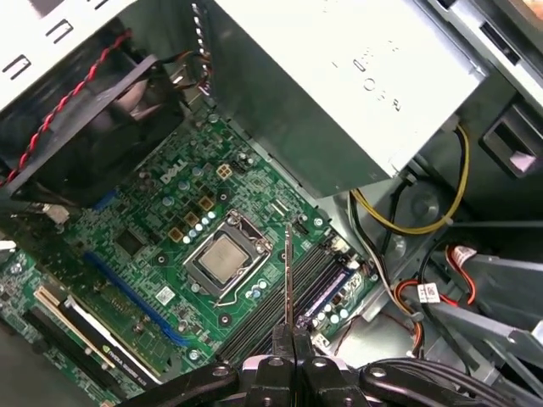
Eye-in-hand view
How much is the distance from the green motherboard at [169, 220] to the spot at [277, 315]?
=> 0.124 m
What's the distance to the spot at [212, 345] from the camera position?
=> 0.286 m
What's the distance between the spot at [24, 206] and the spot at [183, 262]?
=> 0.121 m
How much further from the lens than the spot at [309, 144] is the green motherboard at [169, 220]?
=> 0.072 m
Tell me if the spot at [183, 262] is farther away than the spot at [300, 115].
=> Yes
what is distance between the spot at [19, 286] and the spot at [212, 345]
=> 0.165 m
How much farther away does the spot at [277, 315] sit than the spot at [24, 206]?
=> 0.057 m
